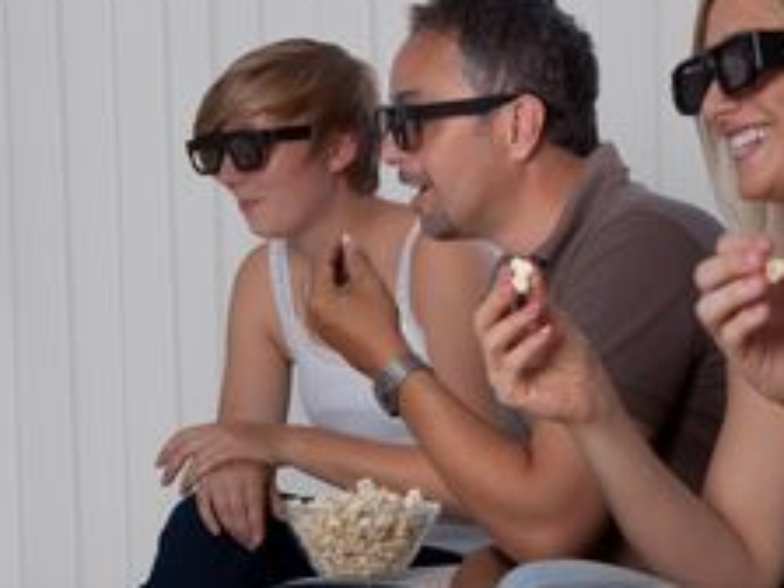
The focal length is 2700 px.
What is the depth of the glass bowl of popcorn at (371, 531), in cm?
297.9
